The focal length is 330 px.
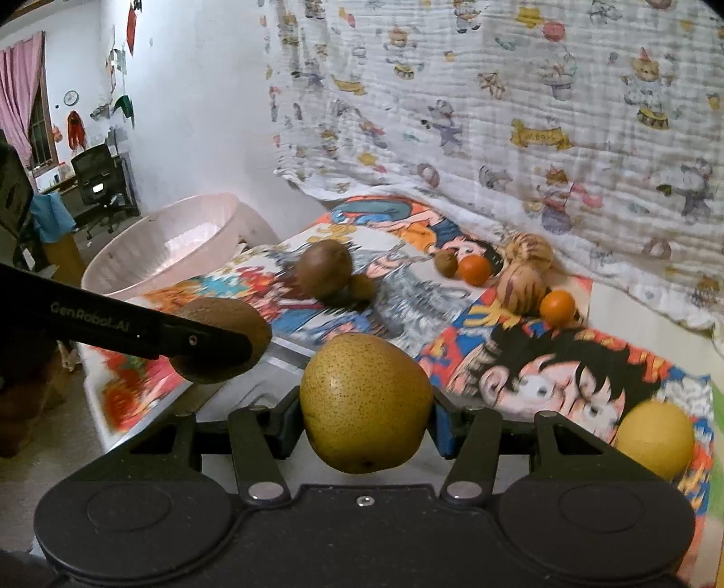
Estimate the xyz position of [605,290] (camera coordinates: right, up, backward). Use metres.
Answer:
(0.275, 0.024, -0.319)

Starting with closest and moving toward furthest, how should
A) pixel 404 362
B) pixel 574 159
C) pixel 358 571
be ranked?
pixel 358 571
pixel 404 362
pixel 574 159

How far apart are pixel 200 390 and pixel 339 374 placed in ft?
0.576

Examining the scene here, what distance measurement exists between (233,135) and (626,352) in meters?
1.007

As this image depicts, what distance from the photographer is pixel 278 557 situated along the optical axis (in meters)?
0.039

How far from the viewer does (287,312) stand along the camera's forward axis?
1.044 feet

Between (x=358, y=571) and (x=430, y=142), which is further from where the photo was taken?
(x=430, y=142)

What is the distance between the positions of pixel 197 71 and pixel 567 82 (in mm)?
1088

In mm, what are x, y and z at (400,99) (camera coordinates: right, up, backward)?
(48, 296, -404)

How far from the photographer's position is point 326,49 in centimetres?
43.9

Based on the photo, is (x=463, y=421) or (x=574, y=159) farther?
(x=574, y=159)

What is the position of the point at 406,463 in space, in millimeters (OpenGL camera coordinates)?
(24, -93, -191)

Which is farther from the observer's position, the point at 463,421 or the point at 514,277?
the point at 514,277

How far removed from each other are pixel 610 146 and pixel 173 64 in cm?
144.6

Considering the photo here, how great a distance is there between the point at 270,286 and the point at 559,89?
14.94 inches

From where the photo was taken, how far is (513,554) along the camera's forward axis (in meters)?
0.038

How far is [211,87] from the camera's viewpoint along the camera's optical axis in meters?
0.786

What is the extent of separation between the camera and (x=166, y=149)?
133.9 cm

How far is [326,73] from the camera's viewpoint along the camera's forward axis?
471mm

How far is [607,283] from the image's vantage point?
0.322 metres

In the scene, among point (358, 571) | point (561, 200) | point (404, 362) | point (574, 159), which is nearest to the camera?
point (358, 571)

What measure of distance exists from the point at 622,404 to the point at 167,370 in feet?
1.268

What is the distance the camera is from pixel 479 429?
0.271 ft
